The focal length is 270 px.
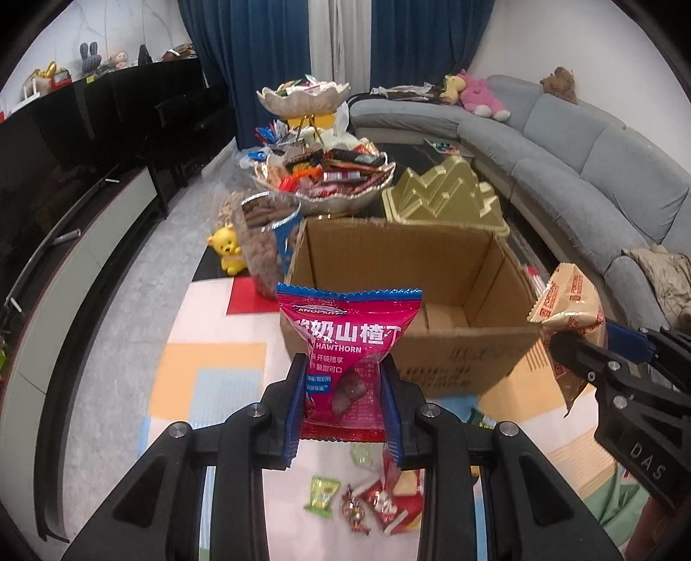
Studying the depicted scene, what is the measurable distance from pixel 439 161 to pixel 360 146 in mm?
408

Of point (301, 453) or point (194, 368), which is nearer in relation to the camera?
point (301, 453)

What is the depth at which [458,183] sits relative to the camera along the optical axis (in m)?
0.33

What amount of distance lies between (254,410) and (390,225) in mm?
248

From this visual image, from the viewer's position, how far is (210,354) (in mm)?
345

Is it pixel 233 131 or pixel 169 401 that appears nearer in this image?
pixel 169 401

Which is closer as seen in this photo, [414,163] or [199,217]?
[414,163]

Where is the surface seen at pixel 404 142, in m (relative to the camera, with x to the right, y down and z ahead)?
(0.435, -1.069, 1.625)

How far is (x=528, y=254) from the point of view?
3.502 feet

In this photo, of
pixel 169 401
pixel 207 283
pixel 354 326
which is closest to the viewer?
pixel 354 326

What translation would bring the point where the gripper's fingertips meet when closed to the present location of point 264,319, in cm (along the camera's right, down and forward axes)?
(-11.7, 0.4, 25.5)

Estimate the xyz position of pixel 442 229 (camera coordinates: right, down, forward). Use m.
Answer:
(0.113, -0.072, 0.279)

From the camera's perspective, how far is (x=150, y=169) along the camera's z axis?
1155 mm

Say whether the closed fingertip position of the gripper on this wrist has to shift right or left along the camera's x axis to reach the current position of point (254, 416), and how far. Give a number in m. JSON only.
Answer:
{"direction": "left", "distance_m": 0.026}

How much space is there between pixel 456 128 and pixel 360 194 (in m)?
1.64

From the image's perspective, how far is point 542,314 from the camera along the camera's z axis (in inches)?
4.22

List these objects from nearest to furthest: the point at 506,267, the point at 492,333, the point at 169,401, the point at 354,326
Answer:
the point at 354,326
the point at 492,333
the point at 506,267
the point at 169,401

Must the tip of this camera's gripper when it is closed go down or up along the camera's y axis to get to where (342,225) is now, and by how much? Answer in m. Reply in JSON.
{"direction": "up", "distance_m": 0.109}

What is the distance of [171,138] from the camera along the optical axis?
1.26 meters

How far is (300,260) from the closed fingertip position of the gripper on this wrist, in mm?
156

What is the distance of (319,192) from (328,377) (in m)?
0.41

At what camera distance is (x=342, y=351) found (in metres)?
0.10

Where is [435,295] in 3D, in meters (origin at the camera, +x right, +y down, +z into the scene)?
(0.130, 0.003, 0.358)

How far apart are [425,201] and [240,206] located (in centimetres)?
26.8

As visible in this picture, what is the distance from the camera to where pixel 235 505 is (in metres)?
0.04

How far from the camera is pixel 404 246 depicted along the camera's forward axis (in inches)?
11.76

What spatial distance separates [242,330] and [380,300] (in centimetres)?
32.3
